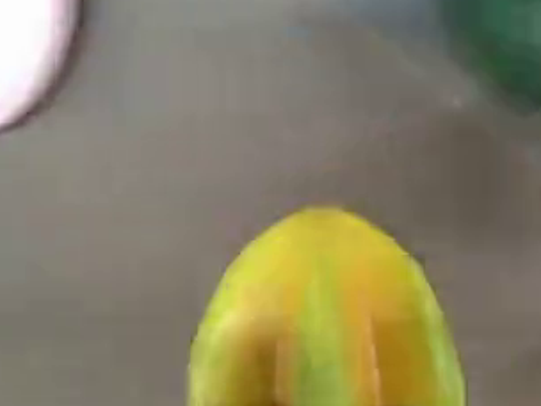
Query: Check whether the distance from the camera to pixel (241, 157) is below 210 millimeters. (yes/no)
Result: no
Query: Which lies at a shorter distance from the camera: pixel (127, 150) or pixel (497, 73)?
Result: pixel (497, 73)
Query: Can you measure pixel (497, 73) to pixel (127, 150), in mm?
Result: 228 millimeters
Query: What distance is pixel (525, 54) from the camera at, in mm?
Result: 298 millimeters
